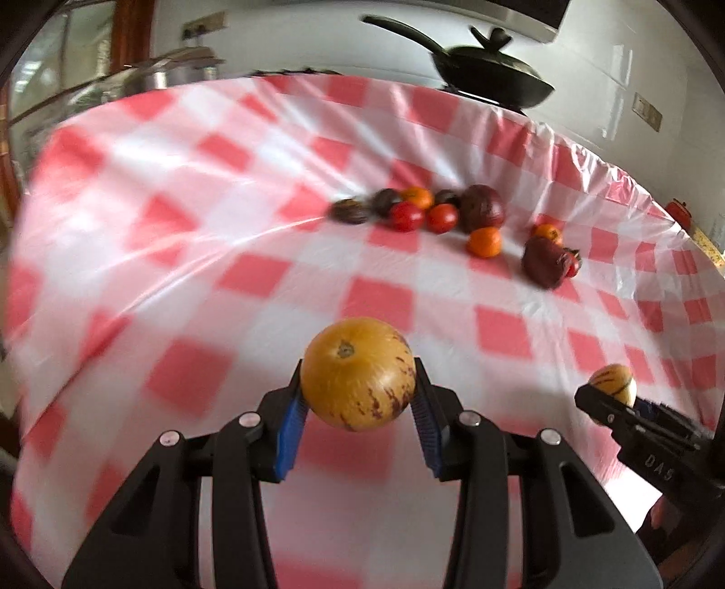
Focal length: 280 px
How much further from the camera does point (466, 189) appear to be than point (160, 426) (millimetres)? Just the number. 201
Tell me how far into the scene point (235, 405) sits, measured from the camera. (in millimetres) Just the number. 143
Distance from camera to point (163, 412) minus distance to point (397, 405): what is it (millimetres)? Just the number. 44
